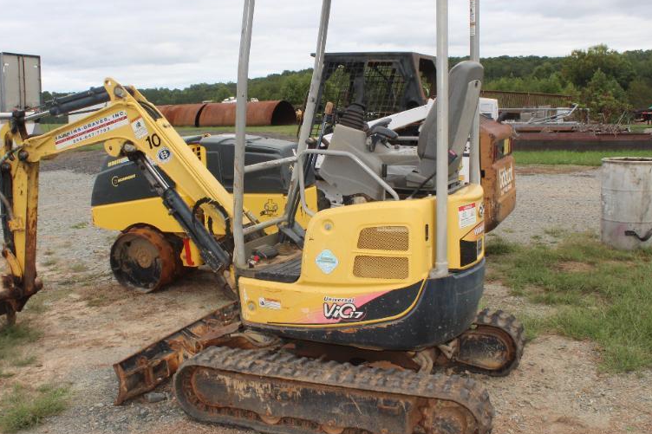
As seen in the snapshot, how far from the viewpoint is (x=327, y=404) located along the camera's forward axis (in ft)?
14.0

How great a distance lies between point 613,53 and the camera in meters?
65.7

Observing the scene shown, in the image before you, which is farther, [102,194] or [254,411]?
[102,194]

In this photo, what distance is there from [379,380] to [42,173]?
17.8 m

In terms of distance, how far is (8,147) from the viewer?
6124 millimetres

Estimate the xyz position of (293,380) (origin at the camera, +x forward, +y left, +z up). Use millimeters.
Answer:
(4302, 192, -961)

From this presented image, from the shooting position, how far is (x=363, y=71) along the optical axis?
8074 millimetres

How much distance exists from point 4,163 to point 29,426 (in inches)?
98.7

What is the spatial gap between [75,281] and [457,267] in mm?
5349

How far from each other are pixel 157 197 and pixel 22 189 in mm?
1611

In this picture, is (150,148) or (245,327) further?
(150,148)

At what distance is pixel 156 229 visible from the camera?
7.75m

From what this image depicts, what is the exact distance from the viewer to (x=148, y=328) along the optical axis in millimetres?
6550

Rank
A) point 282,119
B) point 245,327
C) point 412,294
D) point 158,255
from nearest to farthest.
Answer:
point 412,294, point 245,327, point 158,255, point 282,119

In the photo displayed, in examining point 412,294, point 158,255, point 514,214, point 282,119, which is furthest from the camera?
point 282,119

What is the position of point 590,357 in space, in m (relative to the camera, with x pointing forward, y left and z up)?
(5.64, -1.99, -1.06)

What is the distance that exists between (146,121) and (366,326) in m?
2.82

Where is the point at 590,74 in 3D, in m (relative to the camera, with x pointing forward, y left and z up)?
(65.03, -23.21, 12.53)

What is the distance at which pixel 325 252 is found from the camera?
4366mm

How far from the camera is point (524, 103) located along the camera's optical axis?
33.9 m

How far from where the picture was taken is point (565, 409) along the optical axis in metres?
4.82

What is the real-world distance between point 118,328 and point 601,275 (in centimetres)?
483

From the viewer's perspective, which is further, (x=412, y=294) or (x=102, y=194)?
(x=102, y=194)
